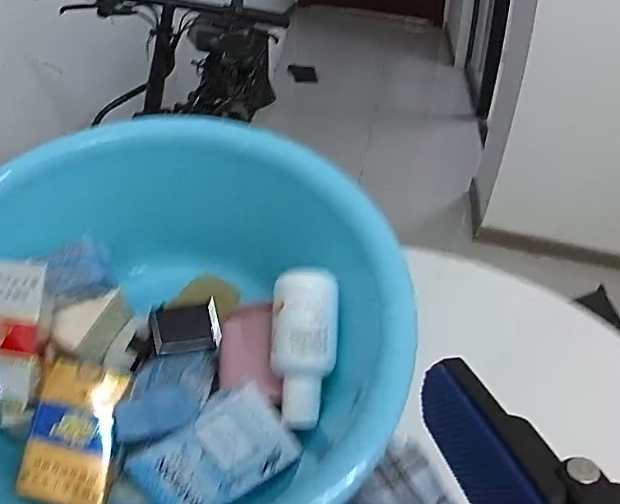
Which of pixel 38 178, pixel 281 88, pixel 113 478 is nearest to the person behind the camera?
pixel 113 478

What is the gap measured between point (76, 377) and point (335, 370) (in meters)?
0.133

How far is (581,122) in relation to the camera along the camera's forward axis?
1207 mm

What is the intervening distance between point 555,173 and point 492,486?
1437 millimetres

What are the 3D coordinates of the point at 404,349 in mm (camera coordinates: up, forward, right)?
(-41, 209, 41)

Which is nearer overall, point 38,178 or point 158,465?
point 158,465

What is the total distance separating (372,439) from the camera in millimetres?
184

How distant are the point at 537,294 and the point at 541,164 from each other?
1.050m

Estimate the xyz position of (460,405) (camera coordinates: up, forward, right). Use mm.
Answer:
(-30, 95, 31)

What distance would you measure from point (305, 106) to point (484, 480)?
2.163m

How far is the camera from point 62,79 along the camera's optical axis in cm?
106.7

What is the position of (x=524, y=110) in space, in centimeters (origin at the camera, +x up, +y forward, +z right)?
(35.8, 123.3, 58.7)

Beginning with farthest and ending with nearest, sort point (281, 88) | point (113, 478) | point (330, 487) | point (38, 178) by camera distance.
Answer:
1. point (281, 88)
2. point (38, 178)
3. point (113, 478)
4. point (330, 487)

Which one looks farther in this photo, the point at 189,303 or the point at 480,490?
the point at 189,303

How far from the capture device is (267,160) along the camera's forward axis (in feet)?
0.957

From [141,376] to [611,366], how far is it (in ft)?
1.179

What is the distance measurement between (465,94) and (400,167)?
2.956ft

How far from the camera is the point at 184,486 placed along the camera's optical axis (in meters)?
0.228

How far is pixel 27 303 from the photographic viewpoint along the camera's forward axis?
0.748 feet

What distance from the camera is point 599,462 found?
0.295 meters

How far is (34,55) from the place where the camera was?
0.940m

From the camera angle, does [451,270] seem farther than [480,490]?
Yes

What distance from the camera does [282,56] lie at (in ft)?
8.539
